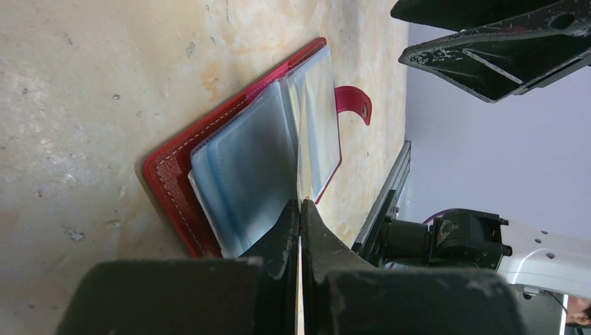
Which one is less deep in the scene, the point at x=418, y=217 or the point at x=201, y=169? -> In the comparison between the point at x=418, y=217 and the point at x=201, y=169, the closer to the camera is the point at x=201, y=169.
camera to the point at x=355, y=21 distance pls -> The distance from the camera to the point at x=355, y=21 is 274 mm.
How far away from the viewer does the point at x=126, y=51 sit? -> The point at x=126, y=51 sits 89 mm from the camera.
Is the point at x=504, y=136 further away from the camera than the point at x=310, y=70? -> yep
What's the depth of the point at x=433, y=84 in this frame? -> Seen from the camera, the point at x=433, y=84 lies at a depth of 619 mm.
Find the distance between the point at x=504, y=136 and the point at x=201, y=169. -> Measured point to point, the point at x=504, y=136 and the point at x=201, y=169 are 669 mm apart.
